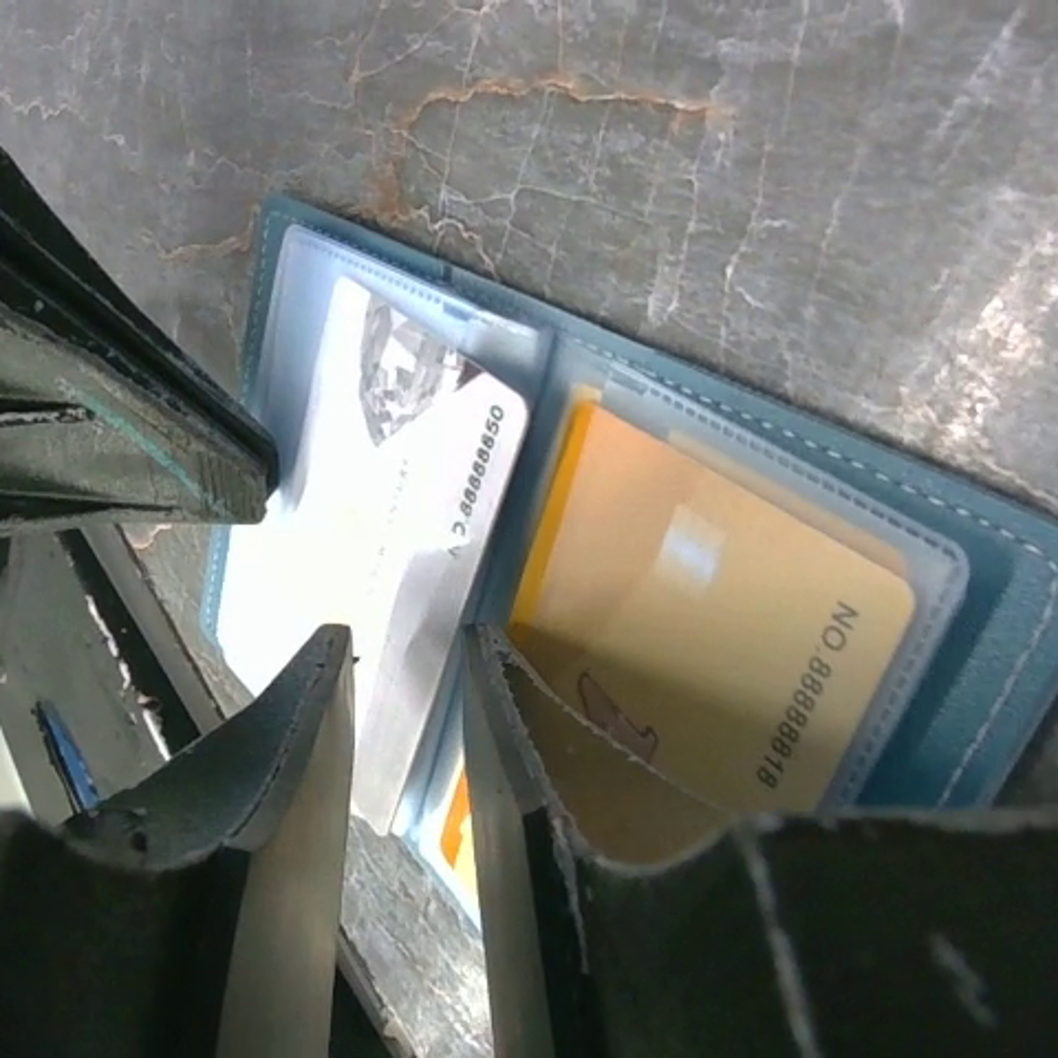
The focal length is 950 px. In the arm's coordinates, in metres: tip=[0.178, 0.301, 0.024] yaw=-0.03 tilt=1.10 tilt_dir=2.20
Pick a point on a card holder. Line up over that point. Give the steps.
Card holder: pixel (1041, 574)
Spot straight below the gripper: (444, 635)
Error right in the picture ≈ 0.081 m
Error up in the picture ≈ 0.018 m
Picture right, in the arm's axes = (cos(yaw), sin(yaw)) = (cos(-0.03), sin(-0.03)) = (1.000, -0.030)
Picture up, in the arm's axes = (-sin(yaw), cos(yaw)) = (0.030, 1.000)
Move = error right × picture right + error up × picture up = 0.081 × (1.000, -0.030) + 0.018 × (0.030, 1.000) = (0.082, 0.016) m
Target = tip + move = (0.178, 0.301) + (0.082, 0.016) = (0.260, 0.317) m
Length of the move = √(0.082² + 0.016²) = 0.084 m
Lined up before the move (within 0.02 m)? 0.084 ≥ 0.02, so no
